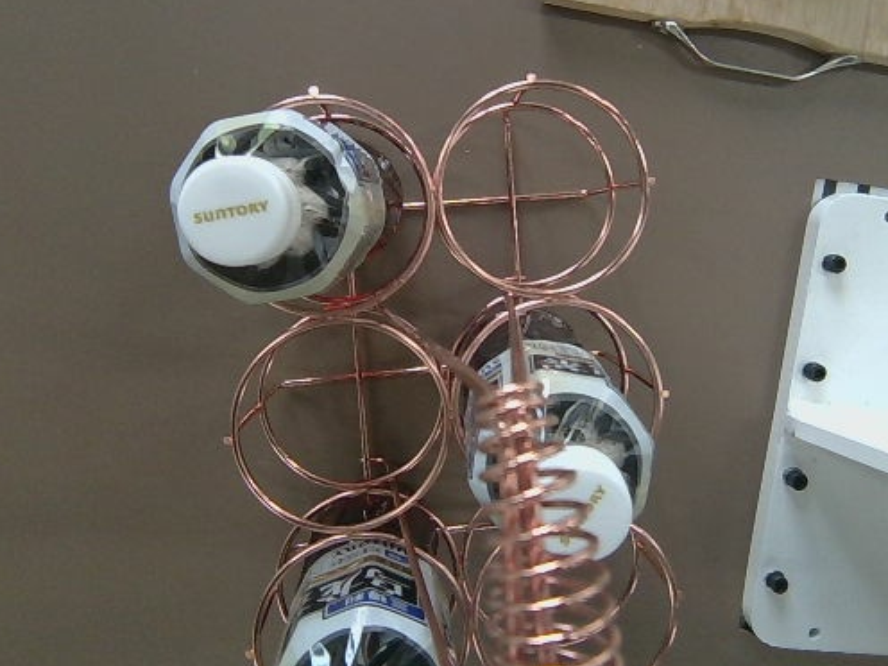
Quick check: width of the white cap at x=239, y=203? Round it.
From the image, the width of the white cap at x=239, y=203 is estimated at 0.03 m.

